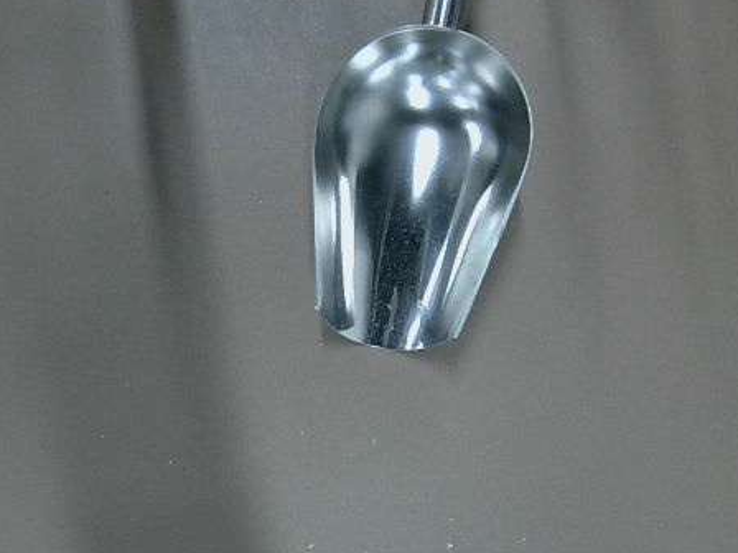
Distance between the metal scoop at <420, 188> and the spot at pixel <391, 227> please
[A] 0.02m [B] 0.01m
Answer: A
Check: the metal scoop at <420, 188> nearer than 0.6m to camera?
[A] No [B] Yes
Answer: B
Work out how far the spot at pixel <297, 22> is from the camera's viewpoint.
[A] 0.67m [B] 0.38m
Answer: B
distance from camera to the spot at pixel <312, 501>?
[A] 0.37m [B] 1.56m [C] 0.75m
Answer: A
